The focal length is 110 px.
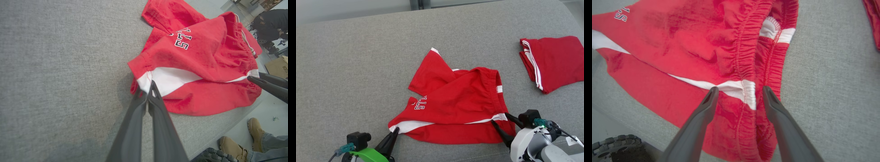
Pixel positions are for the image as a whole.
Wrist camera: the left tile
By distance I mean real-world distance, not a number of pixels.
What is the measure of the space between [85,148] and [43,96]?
0.184 ft

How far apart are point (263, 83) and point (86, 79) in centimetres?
32.5

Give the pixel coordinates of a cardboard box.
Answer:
[278,67]

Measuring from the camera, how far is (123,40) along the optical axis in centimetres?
14.1

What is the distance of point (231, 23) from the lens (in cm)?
24.4

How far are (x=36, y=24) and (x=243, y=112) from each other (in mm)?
394

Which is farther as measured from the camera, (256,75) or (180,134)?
(256,75)

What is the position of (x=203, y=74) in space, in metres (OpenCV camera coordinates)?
(0.086, -0.002, 0.158)

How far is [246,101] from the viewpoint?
0.230 metres

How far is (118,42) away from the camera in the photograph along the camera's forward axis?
5.40 inches

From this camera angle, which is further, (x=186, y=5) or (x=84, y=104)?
(x=186, y=5)

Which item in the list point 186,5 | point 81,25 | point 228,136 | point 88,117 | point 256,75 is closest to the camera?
point 88,117

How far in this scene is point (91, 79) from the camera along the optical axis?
108 millimetres

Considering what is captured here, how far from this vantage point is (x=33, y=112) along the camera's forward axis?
0.266 ft

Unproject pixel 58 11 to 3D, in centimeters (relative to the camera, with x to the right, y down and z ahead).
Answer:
(-9.7, -7.4, 11.9)

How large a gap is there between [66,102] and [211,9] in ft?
1.607

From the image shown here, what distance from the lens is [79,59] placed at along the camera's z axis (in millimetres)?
109

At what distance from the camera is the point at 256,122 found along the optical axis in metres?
0.804

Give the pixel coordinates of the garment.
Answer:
(198, 56)
